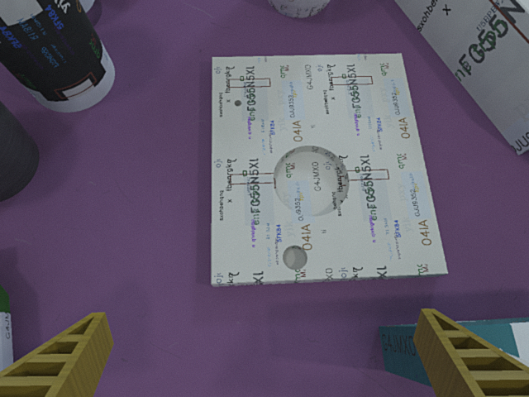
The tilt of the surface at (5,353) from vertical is 3°.
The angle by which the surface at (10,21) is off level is 90°.
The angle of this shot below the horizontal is 71°.
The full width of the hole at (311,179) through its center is 5.5 cm.
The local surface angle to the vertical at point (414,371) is 0°.
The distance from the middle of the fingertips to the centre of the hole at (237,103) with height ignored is 16.3 cm.
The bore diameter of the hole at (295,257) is 1.6 cm.
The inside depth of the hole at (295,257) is 1.0 cm.
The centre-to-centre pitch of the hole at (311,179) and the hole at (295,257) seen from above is 5.7 cm.
